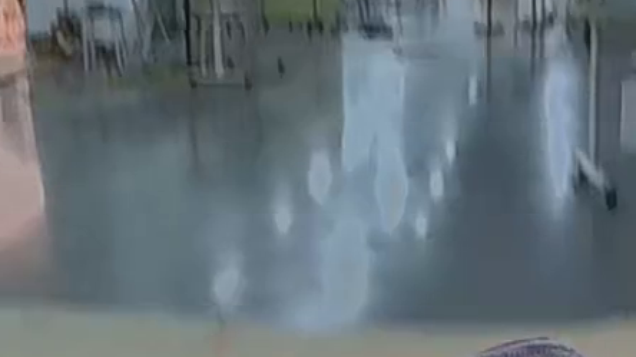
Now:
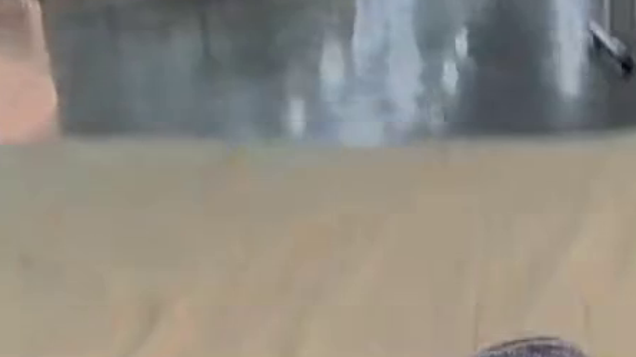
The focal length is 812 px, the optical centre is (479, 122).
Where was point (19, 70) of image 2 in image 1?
[9, 170]
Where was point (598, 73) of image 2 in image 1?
[582, 207]
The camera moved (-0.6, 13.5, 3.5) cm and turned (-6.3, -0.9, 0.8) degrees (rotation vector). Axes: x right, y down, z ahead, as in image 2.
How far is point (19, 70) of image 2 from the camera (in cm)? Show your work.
Match in image 1: (9, 170)
Lens distortion: too large to triangulate
Estimated depth ≈ 339.9 cm
